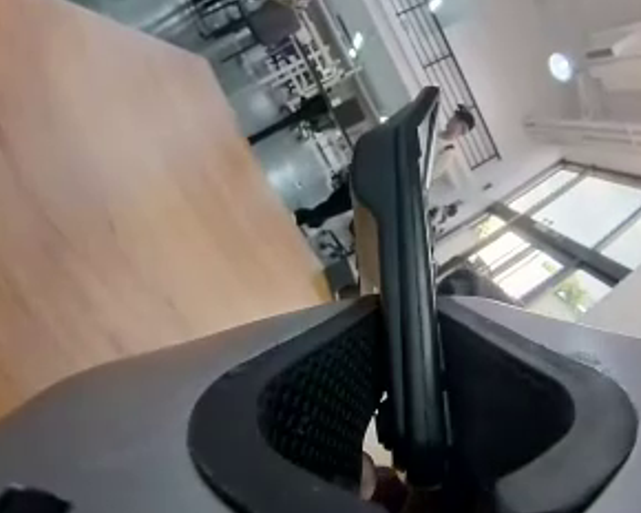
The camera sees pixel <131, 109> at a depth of 0.44m.
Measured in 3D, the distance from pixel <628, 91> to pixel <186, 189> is 6.19m.
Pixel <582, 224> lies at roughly 4.06m from the camera.
